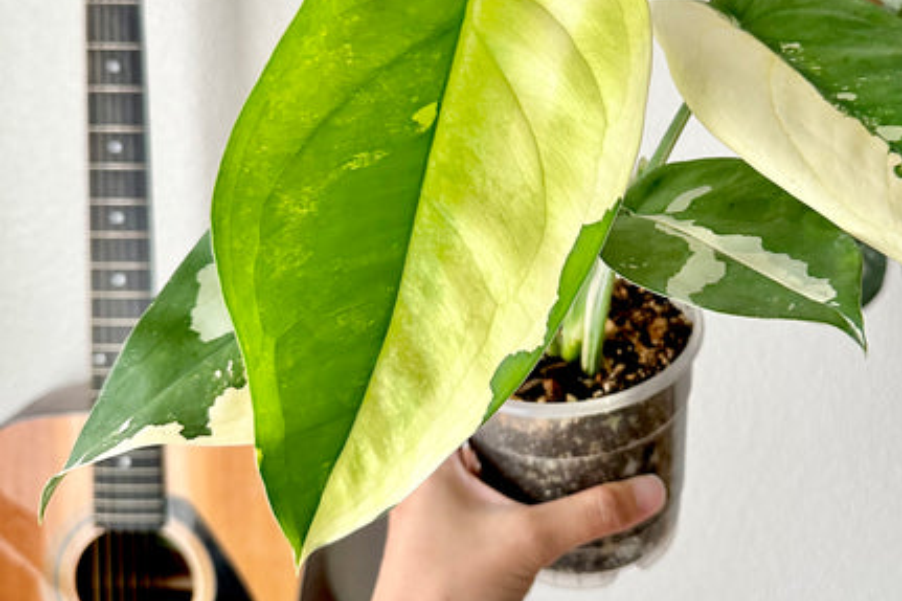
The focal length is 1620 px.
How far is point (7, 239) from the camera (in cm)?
137.4
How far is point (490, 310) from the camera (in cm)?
54.9
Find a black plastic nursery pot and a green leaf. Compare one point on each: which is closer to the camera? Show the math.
Black plastic nursery pot: at (597, 455), depth: about 86.4 cm
Green leaf: at (427, 183), depth: about 56.9 cm
Compare the depths: 56.9 < 86.4
Answer: green leaf
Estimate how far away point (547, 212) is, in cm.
55.8
